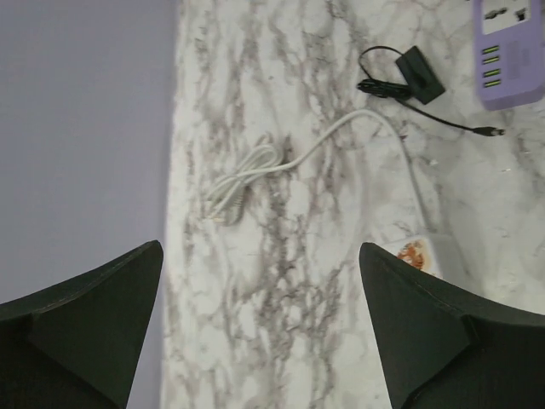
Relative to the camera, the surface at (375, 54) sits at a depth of 40.6 cm.
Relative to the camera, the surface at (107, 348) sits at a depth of 10.1 cm.
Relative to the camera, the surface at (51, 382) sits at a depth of 7.6 cm.
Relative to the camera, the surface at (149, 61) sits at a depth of 69.7 cm.
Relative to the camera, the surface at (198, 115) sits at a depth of 65.1 cm.
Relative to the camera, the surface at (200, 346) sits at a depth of 60.0 cm.
